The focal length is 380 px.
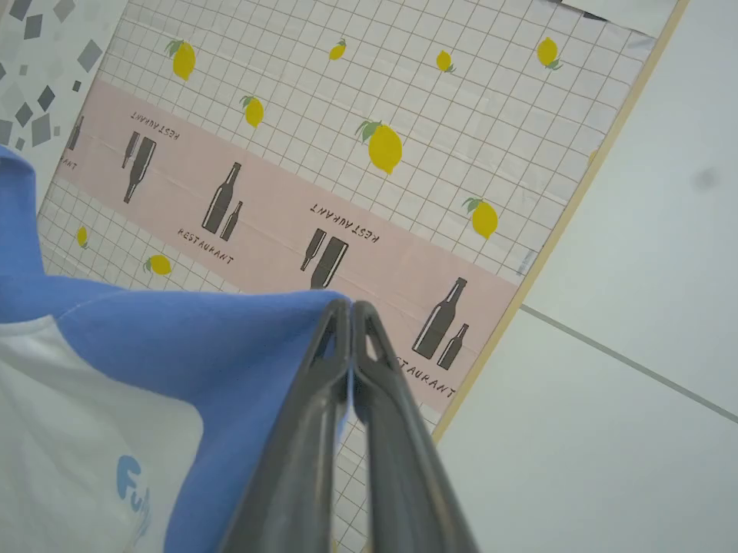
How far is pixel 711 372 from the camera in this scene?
2.761ft

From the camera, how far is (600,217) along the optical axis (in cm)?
88.6

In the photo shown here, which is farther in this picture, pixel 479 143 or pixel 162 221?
pixel 162 221

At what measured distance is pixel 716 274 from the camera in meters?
0.841

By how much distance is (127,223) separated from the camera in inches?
38.30

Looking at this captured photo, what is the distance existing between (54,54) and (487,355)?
1.424m

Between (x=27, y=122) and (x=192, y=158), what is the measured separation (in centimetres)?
58.9

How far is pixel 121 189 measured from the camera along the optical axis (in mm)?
978

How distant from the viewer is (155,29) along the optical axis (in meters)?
0.998

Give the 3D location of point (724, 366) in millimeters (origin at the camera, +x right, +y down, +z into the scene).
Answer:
(750, 191, 837)

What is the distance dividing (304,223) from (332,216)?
66 mm

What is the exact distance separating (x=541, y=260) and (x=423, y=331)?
0.916 ft

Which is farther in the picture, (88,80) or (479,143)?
(88,80)

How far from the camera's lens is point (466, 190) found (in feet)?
2.739

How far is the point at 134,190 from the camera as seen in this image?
970 millimetres

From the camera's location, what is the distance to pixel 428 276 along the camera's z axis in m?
0.834

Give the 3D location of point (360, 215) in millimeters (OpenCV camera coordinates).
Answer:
(-20, -138, 858)

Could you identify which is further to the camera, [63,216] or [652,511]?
[63,216]

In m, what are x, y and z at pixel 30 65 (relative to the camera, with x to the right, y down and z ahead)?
(-1.010, -0.634, 1.017)

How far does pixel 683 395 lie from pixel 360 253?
754 mm

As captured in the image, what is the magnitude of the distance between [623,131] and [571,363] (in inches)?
20.78
